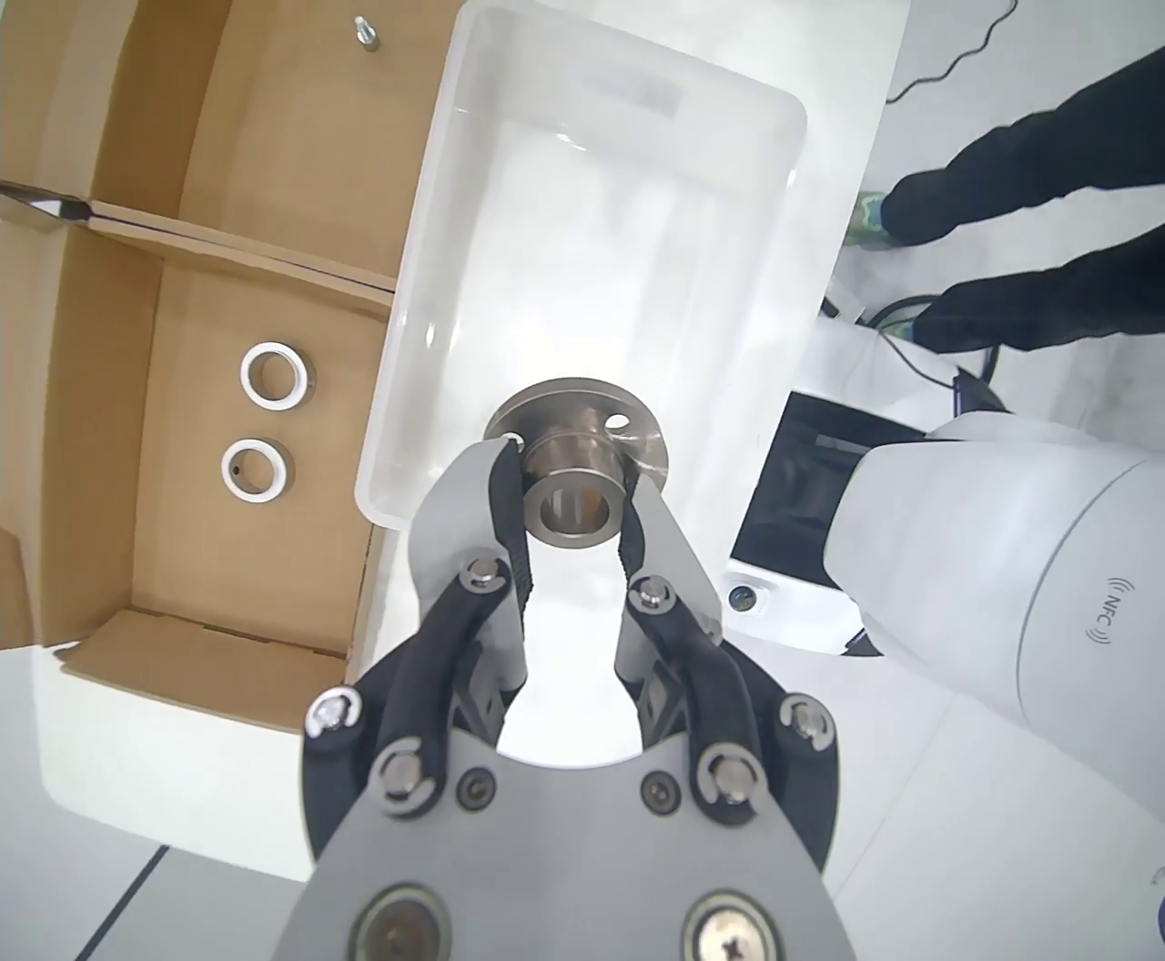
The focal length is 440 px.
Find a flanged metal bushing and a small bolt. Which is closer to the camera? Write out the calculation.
Flanged metal bushing: pixel (584, 434), depth ≈ 11.9 cm
Small bolt: pixel (368, 31), depth ≈ 27.4 cm
Compare the depths: 11.9 < 27.4
Answer: flanged metal bushing
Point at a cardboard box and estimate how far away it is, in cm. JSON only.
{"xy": [108, 271], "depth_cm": 27.1}
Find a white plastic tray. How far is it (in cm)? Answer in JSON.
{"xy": [426, 271], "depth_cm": 25.5}
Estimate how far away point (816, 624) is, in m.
0.79
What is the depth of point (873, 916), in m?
1.40
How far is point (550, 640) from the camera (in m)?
0.39
